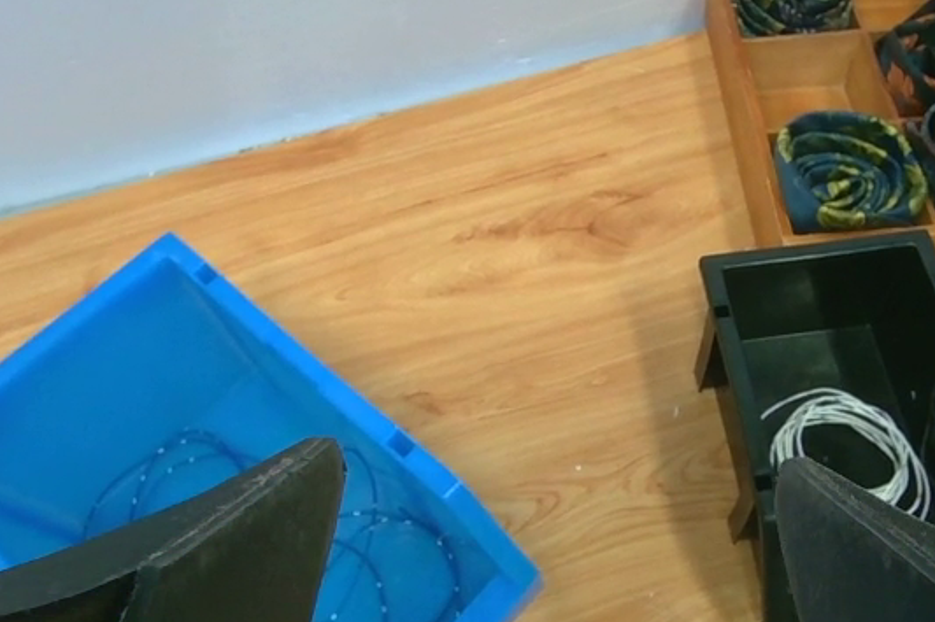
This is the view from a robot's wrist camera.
Forward gap along the gripper's pointing direction between gripper tips and the blue bin at [162, 389]?
=> Still 0.166 m.
Does the blue bin at [162, 389] lie left or right of the jaws?
=> It's left for the blue bin at [162, 389].
